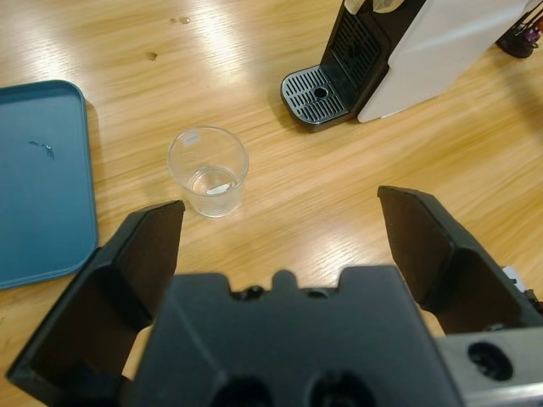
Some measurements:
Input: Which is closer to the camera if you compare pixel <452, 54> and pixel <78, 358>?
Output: pixel <78, 358>
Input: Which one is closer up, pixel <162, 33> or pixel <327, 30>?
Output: pixel <162, 33>
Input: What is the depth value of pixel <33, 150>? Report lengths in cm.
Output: 28.4 centimeters
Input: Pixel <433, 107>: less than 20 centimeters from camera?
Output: no
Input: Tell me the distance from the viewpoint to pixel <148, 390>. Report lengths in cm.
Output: 4.0 centimeters
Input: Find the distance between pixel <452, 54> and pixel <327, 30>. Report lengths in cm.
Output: 20.5 centimeters
